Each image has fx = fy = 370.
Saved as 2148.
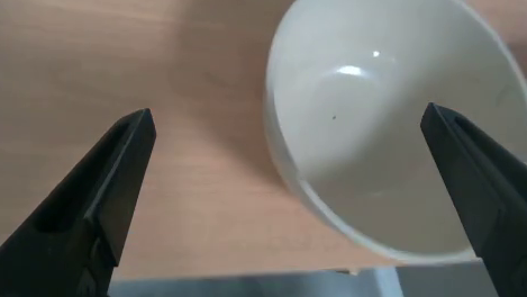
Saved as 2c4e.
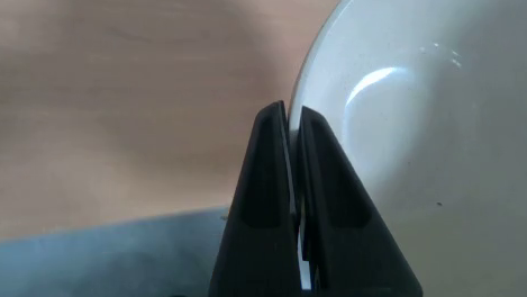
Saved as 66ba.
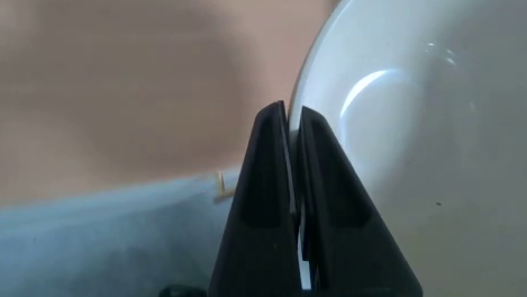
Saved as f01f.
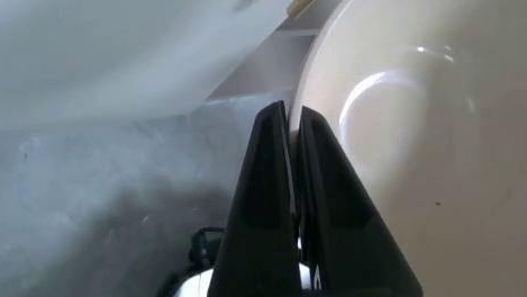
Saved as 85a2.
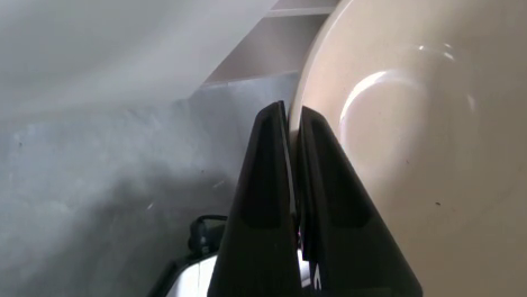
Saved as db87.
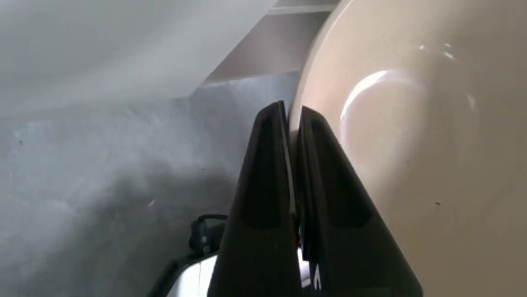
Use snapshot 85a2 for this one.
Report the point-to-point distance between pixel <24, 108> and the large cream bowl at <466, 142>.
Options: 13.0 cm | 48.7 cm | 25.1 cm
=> 48.7 cm
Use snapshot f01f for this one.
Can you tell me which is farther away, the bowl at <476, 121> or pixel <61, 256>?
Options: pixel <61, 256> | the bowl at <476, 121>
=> pixel <61, 256>
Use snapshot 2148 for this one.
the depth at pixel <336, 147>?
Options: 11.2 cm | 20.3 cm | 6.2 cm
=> 20.3 cm
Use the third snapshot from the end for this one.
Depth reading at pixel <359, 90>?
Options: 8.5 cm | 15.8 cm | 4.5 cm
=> 15.8 cm
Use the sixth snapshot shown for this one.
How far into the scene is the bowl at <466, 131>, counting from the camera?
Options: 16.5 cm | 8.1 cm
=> 16.5 cm
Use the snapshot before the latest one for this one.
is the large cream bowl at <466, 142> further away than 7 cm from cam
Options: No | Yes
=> Yes
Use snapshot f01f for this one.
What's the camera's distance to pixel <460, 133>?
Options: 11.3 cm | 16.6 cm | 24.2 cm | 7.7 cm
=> 16.6 cm
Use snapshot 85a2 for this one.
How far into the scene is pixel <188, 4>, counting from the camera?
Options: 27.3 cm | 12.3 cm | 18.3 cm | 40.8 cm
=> 27.3 cm
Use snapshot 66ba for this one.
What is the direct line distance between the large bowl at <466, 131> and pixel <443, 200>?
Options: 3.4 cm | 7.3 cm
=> 3.4 cm
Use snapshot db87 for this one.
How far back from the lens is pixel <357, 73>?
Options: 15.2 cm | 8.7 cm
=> 15.2 cm
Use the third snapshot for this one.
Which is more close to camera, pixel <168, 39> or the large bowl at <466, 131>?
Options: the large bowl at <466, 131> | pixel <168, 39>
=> the large bowl at <466, 131>
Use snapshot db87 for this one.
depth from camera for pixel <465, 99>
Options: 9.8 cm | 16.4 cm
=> 16.4 cm
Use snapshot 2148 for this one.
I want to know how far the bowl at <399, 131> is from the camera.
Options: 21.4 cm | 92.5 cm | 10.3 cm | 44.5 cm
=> 21.4 cm
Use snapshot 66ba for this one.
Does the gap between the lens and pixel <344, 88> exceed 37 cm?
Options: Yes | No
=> No
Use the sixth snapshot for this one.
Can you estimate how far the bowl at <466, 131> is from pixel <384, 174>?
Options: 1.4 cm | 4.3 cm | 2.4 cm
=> 4.3 cm
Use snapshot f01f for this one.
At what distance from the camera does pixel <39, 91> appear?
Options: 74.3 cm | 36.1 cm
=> 36.1 cm
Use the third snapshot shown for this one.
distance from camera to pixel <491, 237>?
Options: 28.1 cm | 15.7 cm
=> 15.7 cm
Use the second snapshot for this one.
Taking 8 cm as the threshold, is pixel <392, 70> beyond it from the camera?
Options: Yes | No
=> Yes
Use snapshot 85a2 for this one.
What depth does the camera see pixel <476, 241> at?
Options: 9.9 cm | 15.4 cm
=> 15.4 cm
